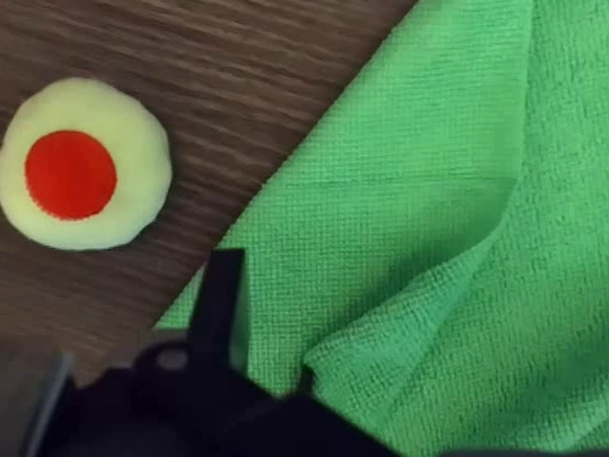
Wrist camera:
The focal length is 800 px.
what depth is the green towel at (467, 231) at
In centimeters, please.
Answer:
~26.9 cm.
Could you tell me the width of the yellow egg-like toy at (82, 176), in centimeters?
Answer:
~5.3 cm.
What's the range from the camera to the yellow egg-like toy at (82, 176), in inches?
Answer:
~9.8 in.
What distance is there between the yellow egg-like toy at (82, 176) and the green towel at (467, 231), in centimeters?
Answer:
~12.5 cm.
